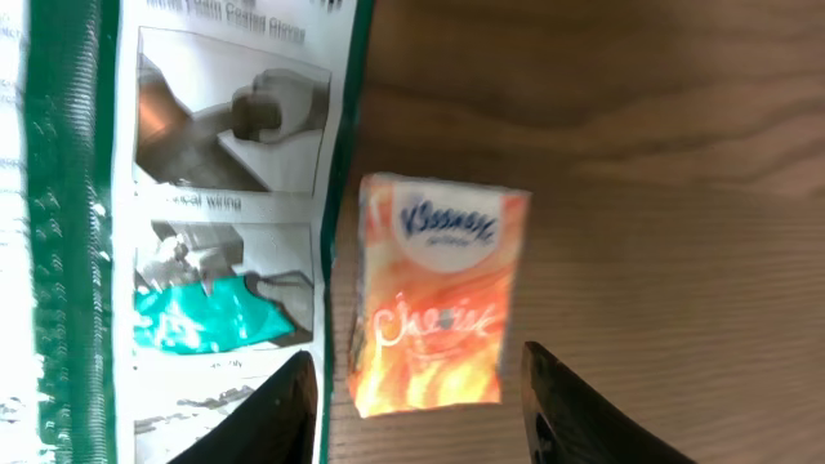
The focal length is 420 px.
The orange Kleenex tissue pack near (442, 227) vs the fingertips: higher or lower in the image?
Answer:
Higher
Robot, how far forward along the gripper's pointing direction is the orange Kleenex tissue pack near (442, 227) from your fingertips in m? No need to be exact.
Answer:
0.04 m
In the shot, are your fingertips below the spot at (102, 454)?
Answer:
Nope
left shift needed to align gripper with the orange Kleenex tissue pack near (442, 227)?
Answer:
Nope
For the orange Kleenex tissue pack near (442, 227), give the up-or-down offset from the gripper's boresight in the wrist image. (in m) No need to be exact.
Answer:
0.02 m up
